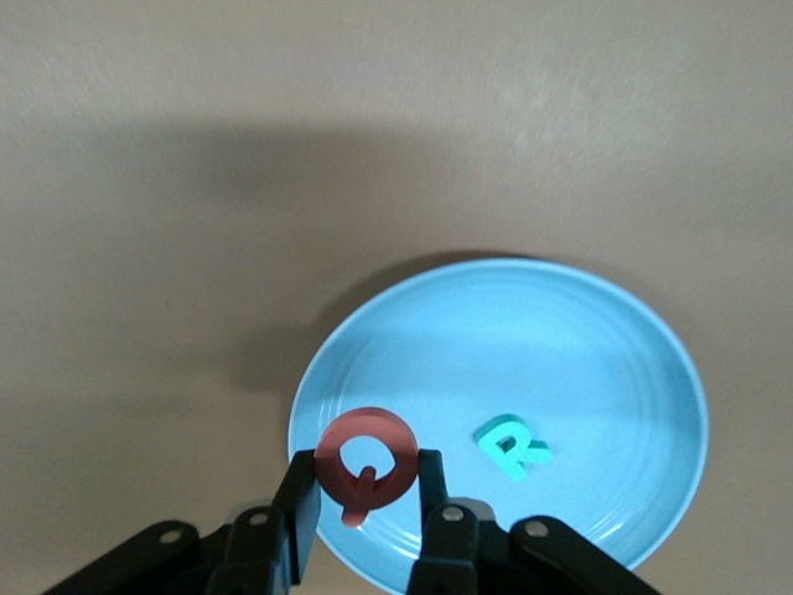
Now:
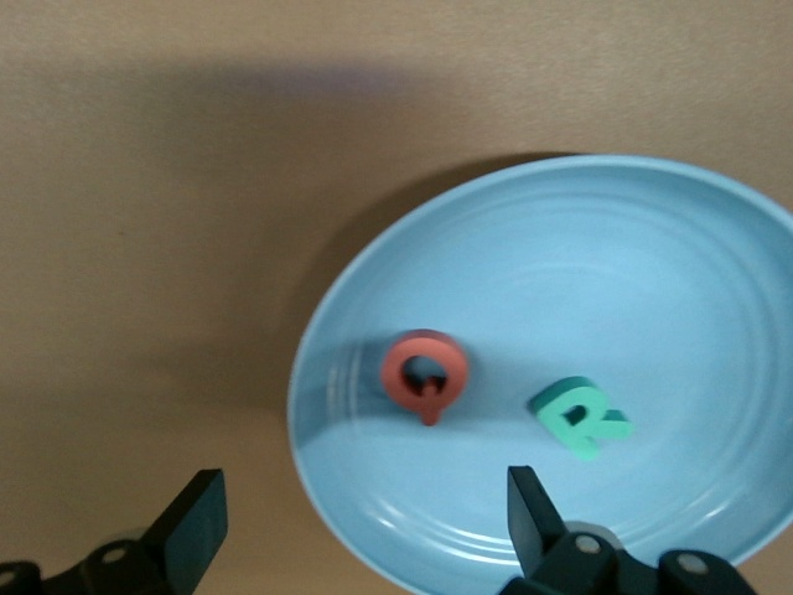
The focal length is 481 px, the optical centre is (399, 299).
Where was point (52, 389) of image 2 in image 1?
[104, 415]
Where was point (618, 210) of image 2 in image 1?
[531, 293]
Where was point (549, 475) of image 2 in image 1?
[490, 493]
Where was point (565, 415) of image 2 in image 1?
[500, 444]
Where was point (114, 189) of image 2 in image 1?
[167, 267]
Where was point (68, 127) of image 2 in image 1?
[138, 224]
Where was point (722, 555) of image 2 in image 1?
[625, 560]
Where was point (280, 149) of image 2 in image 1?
[289, 243]
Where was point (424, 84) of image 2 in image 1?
[392, 203]
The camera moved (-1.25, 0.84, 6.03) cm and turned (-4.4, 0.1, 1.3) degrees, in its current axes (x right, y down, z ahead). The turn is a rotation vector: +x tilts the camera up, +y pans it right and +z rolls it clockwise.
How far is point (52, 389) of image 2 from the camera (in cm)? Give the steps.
Match in image 1: (104, 415)
Lens distortion: small
Corrected for the turn = (104, 415) rotated by (4.4, -0.1, -1.3) degrees = (110, 383)
Parallax in x = 110 - 52 = 58 px
Pixels from centre = 110 - 399 = -289 px
Depth = (focal length × move right - pixels from centre × move ahead) / parallax = (481 × (-1.25) - (-289) × 6.03) / 58 = (-601.25 - (-1742.67)) / 58 = 1141.42 / 58 = 19.7 cm
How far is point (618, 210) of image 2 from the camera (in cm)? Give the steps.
Match in image 1: (531, 293)
Lens distortion: small
Corrected for the turn = (531, 293) rotated by (4.4, -0.1, -1.3) degrees = (530, 253)
Parallax in x = 530 - 618 = -88 px
Pixels from centre = 530 - 399 = 131 px
Depth = (focal length × move right - pixels from centre × move ahead) / parallax = (481 × (-1.25) - 131 × 6.03) / (-88) = (-601.25 - 789.93) / (-88) = -1391.18 / (-88) = 15.8 cm
